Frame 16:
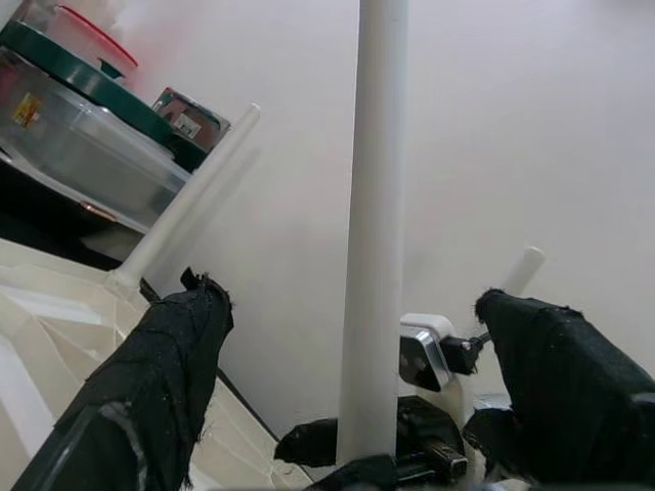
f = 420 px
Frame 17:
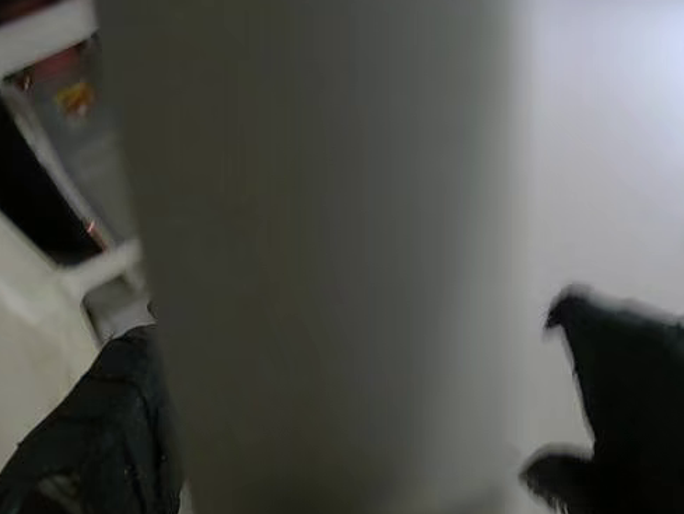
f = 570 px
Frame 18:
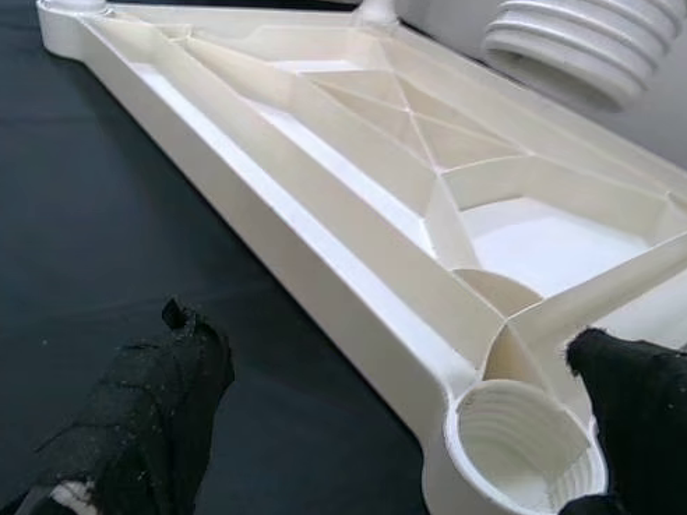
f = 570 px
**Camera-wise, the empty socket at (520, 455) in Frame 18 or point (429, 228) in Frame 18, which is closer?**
empty socket at (520, 455) in Frame 18

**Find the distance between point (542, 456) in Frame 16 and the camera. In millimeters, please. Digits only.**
79

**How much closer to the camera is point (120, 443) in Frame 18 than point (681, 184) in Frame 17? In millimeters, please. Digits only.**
721

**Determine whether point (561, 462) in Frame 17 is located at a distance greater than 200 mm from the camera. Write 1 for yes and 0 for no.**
0

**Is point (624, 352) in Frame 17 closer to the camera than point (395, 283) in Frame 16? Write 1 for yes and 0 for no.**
1

